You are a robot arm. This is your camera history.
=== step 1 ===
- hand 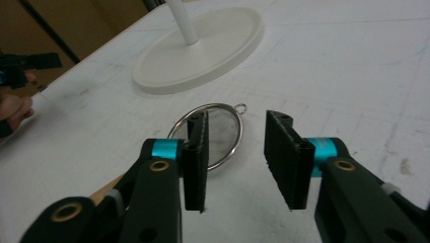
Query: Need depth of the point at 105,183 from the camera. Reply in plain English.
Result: Its depth is about 204 millimetres.
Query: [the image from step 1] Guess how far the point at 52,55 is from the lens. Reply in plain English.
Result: Maybe 335 millimetres.
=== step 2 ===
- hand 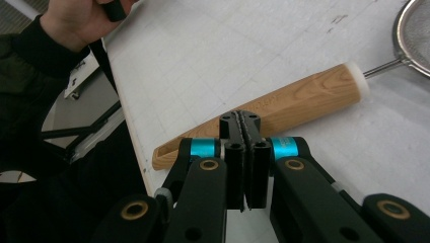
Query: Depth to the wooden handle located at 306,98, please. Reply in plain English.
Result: Approximately 104 millimetres.
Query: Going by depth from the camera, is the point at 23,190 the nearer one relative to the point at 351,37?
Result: no
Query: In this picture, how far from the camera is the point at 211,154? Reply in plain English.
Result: I'd say 83 millimetres.
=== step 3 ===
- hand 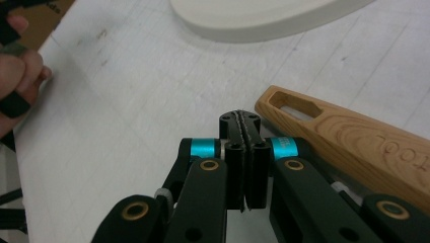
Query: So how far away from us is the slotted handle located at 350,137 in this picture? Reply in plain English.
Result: 78 millimetres from the camera.
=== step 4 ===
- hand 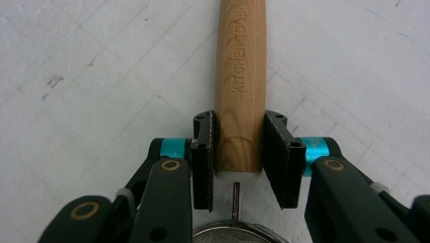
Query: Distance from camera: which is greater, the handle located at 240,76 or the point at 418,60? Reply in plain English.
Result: Farther: the point at 418,60
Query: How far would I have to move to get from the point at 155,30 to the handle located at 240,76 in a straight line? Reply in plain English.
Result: My estimate is 61 millimetres.
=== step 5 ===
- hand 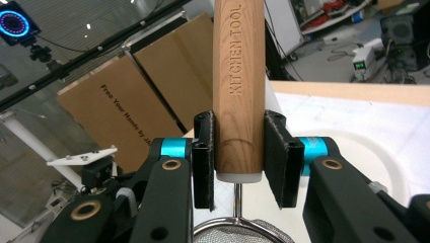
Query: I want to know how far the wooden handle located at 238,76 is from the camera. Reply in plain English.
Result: I'd say 89 millimetres.
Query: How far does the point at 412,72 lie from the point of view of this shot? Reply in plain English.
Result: Around 1340 millimetres.
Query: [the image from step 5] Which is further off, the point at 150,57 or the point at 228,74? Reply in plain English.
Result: My answer is the point at 150,57.
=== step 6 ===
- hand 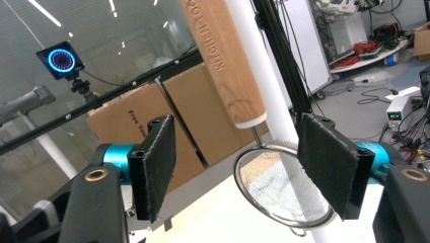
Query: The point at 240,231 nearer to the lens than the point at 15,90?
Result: yes
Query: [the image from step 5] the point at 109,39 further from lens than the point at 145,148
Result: no
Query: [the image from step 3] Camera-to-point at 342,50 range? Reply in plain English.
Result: The camera is 102 millimetres from the point at 342,50.
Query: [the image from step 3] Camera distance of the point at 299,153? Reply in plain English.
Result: The point at 299,153 sits about 75 millimetres away.
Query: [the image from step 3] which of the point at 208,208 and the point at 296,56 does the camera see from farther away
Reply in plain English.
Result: It's the point at 296,56.
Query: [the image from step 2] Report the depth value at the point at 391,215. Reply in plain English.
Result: It's 50 millimetres away.
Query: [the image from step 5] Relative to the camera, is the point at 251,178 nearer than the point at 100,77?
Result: yes
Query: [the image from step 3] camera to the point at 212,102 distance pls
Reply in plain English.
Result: Roughly 131 millimetres.
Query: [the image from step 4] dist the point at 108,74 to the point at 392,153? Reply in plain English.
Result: That's roughly 147 millimetres.
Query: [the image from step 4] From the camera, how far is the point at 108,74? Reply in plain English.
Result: I'd estimate 115 millimetres.
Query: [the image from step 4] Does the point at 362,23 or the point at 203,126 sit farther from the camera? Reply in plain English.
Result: the point at 362,23
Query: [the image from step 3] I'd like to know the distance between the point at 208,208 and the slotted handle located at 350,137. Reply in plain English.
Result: About 59 millimetres, straight-line.
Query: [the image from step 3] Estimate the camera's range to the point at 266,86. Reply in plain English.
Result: About 116 millimetres.
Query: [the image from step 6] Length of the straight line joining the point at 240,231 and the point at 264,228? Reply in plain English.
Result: Roughly 50 millimetres in a straight line.
